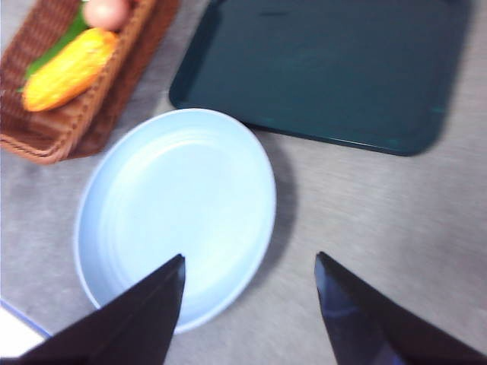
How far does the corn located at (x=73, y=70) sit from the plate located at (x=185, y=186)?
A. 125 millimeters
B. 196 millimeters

B

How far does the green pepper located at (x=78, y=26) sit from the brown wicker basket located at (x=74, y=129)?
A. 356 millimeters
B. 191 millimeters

B

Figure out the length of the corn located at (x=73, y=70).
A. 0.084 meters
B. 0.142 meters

B

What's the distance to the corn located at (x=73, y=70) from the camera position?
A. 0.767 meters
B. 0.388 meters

B

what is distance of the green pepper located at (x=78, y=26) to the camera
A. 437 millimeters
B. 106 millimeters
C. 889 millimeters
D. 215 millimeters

A

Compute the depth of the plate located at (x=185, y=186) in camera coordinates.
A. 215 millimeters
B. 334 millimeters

B

